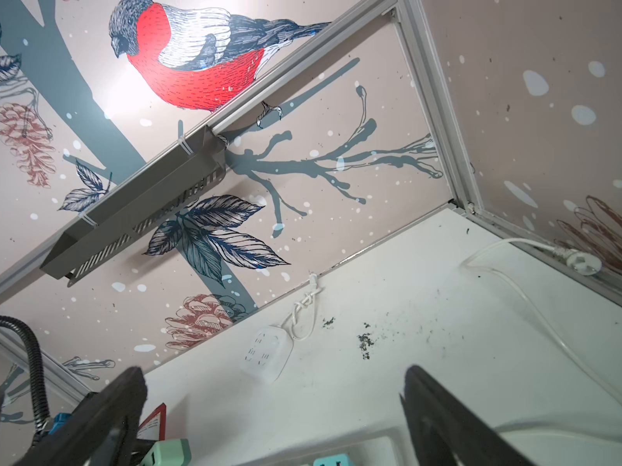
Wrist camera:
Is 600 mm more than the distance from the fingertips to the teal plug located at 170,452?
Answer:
yep
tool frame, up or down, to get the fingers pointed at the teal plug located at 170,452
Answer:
down
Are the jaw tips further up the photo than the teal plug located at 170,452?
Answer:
yep
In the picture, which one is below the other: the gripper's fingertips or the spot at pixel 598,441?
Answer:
the spot at pixel 598,441
